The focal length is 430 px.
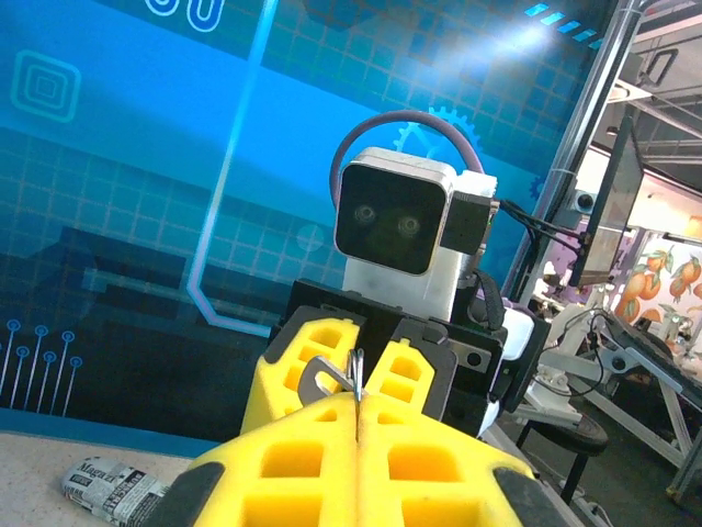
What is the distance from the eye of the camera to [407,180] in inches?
6.45

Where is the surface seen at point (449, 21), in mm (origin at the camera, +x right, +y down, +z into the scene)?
(146, -360, 631)

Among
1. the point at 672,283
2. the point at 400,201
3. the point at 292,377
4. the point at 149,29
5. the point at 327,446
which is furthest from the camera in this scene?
the point at 672,283

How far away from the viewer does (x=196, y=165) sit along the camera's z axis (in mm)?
615

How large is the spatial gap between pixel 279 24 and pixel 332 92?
115 millimetres

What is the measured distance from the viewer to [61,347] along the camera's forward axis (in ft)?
2.112

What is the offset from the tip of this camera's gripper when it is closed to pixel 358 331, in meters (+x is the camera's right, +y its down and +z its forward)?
(0.002, -0.007, 0.077)

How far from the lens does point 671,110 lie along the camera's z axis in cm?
407.4

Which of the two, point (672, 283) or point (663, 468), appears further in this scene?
point (672, 283)

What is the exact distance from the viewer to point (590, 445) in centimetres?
143.0

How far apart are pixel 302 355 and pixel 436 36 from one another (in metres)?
0.623

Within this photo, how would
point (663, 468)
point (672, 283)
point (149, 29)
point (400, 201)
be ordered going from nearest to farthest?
point (400, 201)
point (149, 29)
point (663, 468)
point (672, 283)

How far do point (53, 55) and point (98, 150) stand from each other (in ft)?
0.411

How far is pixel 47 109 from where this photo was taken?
562 mm

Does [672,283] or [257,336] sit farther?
[672,283]

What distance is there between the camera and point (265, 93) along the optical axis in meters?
0.608

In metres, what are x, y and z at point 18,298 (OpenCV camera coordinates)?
(-0.485, 0.051, 0.615)

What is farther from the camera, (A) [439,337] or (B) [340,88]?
(B) [340,88]

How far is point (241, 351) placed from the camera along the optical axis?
70.1 centimetres

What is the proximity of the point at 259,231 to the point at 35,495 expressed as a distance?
437 mm

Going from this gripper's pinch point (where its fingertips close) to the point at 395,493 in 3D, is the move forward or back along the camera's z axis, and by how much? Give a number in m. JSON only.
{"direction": "back", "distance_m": 0.036}

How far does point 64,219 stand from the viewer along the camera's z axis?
60.0 cm

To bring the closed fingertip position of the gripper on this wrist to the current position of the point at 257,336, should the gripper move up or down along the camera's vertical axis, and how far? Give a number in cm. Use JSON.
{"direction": "down", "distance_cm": 8.6}

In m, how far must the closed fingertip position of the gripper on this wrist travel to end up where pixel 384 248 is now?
0.098

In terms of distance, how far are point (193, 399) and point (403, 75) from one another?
0.613 metres

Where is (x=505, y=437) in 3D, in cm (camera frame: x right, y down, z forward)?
(39.5, 44.8, 108.9)

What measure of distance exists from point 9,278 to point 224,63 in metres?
0.434
